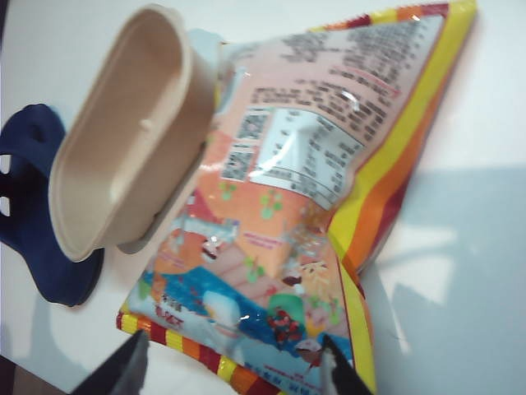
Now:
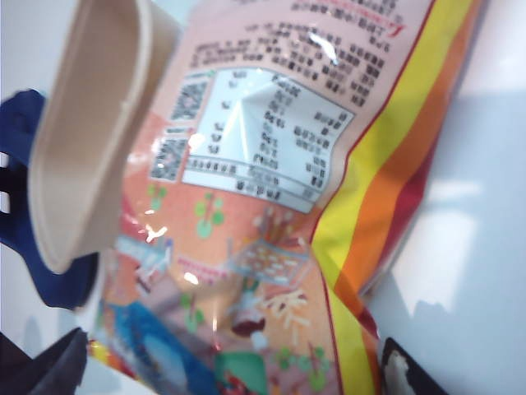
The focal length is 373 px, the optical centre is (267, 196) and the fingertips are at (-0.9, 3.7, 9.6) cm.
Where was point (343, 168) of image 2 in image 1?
[352, 182]
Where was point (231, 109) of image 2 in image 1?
[288, 135]
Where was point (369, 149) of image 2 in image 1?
[369, 170]
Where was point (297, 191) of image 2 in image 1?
[325, 194]
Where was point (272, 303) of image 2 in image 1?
[305, 267]
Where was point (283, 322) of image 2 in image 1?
[312, 280]
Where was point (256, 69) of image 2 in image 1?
[306, 111]
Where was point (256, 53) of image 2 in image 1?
[306, 100]
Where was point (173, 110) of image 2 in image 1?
[238, 132]
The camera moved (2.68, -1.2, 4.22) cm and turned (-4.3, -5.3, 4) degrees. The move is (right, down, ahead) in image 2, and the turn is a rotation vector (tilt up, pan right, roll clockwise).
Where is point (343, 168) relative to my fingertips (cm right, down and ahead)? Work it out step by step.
In image 1: (352, 182)
Lens distortion: small
Corrected for the turn = (352, 182) rotated by (4.3, 5.3, -4) degrees = (388, 146)
Shift in x = 388 - 343 = 45 px
Pixels from centre = 388 - 267 = 121 px
Depth = (focal length * move right - pixels from centre * move ahead) / shift = (373 * 2.68 - 121 * 4.22) / 45 = (999.64 - 510.62) / 45 = 489.02 / 45 = 10.9 cm
Right of the camera = (x - centre x) * depth / focal length = (343 - 267) * 10.9 / 373 = 2.2 cm
Down from the camera = (y - centre y) * depth / focal length = (168 - 196) * 10.9 / 373 = -0.8 cm
From the fingertips = (right, down, depth) - fingertips = (2.2, -0.8, 10.9) - (-0.9, 3.7, 9.6) = (3.1, -4.5, 1.3) cm
Is that point where the fingertips would close? no
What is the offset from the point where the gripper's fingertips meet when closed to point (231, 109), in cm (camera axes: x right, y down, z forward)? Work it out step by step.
In image 1: (288, 135)
Lens distortion: small
Corrected for the turn = (288, 135) rotated by (4.3, 5.3, -4) degrees = (318, 103)
Shift in x = 318 - 231 = 87 px
Pixels from centre = 318 - 267 = 51 px
Depth = (focal length * move right - pixels from centre * move ahead) / shift = (373 * 2.68 - 51 * 4.22) / 87 = (999.64 - 215.22) / 87 = 784.42 / 87 = 9.0 cm
Right of the camera = (x - centre x) * depth / focal length = (231 - 267) * 9.0 / 373 = -0.9 cm
Down from the camera = (y - centre y) * depth / focal length = (109 - 196) * 9.0 / 373 = -2.1 cm
From the fingertips = (right, down, depth) - fingertips = (-0.9, -2.1, 9.0) - (-0.9, 3.7, 9.6) = (0.0, -5.8, -0.6) cm
Is that point where the fingertips would close? no
